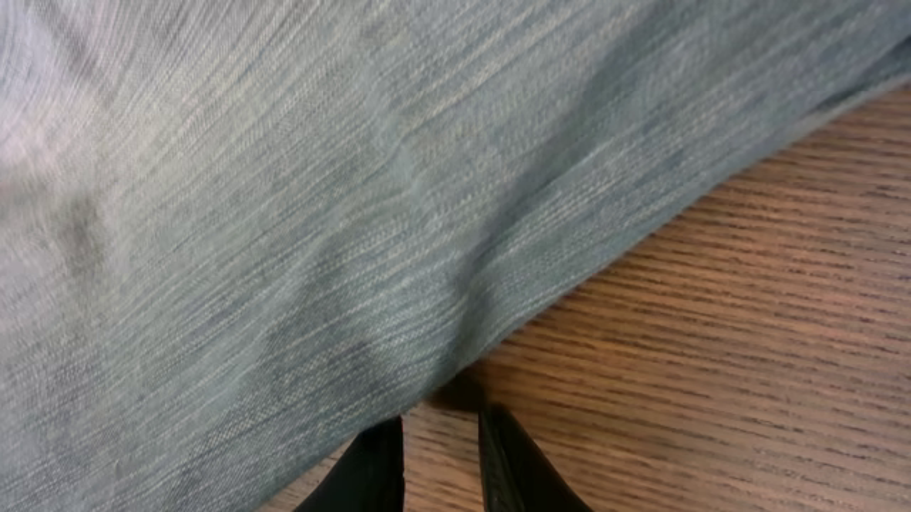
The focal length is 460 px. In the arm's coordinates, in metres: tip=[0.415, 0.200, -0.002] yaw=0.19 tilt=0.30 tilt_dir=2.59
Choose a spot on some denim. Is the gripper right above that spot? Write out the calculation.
Denim: at (285, 185)
Spot straight below the gripper: (458, 403)
Offset right in the picture ≈ -0.044 m
Offset up in the picture ≈ 0.047 m
Picture right, in the arm's axes = (cos(yaw), sin(yaw)) = (cos(0.19), sin(0.19)) = (0.982, 0.189)
Picture up, in the arm's axes = (-sin(yaw), cos(yaw)) = (-0.189, 0.982)
Move = offset right * picture right + offset up * picture up = -0.044 * (0.982, 0.189) + 0.047 * (-0.189, 0.982) = (-0.052, 0.038) m
New position = tip + move = (0.415, 0.200) + (-0.052, 0.038) = (0.363, 0.238) m
Length of the move = sqrt((-0.052)^2 + 0.038^2) = 0.064 m
Lined up (within 0.02 m)? 0.064 >= 0.02, so no
